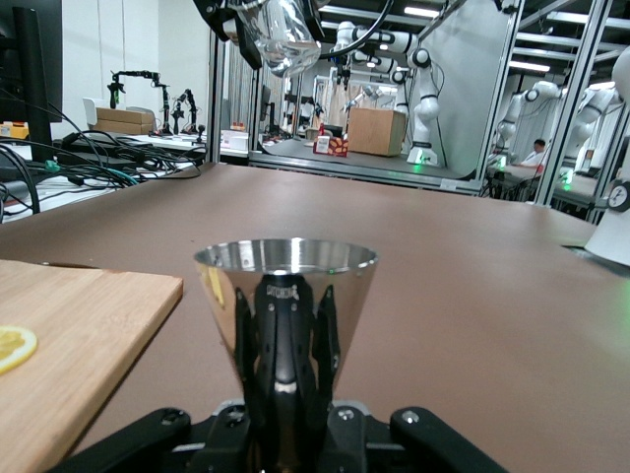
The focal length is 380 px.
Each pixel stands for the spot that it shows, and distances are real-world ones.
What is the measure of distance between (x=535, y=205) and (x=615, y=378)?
1.120m

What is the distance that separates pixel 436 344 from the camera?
1.135 ft

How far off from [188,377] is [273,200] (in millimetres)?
622

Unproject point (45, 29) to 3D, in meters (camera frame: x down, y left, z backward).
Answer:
(-0.477, 0.615, -0.855)

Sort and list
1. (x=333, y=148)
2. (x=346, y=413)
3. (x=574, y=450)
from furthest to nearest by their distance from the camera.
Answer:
1. (x=333, y=148)
2. (x=574, y=450)
3. (x=346, y=413)

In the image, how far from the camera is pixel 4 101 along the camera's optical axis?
0.805 metres

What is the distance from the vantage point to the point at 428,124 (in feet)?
8.054

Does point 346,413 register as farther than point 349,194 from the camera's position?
No

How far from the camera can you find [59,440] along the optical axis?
18.7cm

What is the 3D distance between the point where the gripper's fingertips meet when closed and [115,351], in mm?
154

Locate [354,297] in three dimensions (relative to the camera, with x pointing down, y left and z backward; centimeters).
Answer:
(1.4, -0.9, -9.5)

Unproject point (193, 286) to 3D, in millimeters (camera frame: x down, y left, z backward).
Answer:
(48, 130, -397)

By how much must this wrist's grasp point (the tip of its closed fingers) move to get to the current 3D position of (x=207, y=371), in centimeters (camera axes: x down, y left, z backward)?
(3.0, 6.9, -10.6)

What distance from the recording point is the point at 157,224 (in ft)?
1.925

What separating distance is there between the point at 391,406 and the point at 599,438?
14.1 centimetres

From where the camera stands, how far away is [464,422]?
0.253m

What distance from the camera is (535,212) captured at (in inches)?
45.89

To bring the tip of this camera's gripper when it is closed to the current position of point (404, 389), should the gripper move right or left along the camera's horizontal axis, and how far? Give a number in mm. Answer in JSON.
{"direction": "right", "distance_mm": 73}

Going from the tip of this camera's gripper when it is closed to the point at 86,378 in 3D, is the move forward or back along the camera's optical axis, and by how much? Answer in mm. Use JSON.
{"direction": "forward", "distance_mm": 61}

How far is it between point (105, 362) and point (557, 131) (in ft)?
4.672

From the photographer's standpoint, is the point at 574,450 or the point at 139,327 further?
the point at 139,327

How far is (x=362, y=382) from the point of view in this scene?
280mm

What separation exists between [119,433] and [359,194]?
102.0 centimetres

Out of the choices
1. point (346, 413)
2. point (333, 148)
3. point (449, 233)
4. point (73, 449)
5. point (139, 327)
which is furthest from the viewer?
point (333, 148)

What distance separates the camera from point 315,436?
100 millimetres

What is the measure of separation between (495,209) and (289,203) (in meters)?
0.659

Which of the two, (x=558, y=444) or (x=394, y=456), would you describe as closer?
(x=394, y=456)
